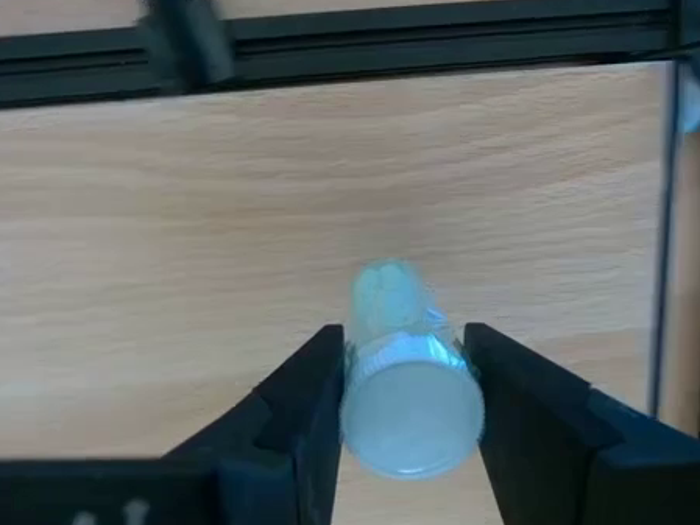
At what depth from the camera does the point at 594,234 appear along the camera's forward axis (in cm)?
15.4

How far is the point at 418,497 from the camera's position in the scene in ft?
0.571

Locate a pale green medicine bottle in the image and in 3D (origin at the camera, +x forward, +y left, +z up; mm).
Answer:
[398,379], at (87, -8, -20)

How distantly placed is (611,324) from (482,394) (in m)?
0.095

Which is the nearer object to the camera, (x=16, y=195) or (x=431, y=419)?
(x=431, y=419)

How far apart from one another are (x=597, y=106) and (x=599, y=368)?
84 millimetres

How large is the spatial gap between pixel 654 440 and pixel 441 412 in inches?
1.39

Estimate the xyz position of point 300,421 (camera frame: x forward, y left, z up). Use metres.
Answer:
(0.065, 0.006, -0.020)

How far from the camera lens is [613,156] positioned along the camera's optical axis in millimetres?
149

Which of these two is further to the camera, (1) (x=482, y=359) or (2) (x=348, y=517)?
(2) (x=348, y=517)

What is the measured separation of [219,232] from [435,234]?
6.4cm

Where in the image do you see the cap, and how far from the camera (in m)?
(406, 422), 0.088 m

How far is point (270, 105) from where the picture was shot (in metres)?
0.141

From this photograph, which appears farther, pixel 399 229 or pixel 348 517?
pixel 348 517

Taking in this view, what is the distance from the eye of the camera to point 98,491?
0.035 meters

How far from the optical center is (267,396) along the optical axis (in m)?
0.072

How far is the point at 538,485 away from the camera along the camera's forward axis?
0.236 ft

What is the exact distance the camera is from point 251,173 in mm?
145

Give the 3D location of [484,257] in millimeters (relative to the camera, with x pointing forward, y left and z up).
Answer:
(154, -41, 1)
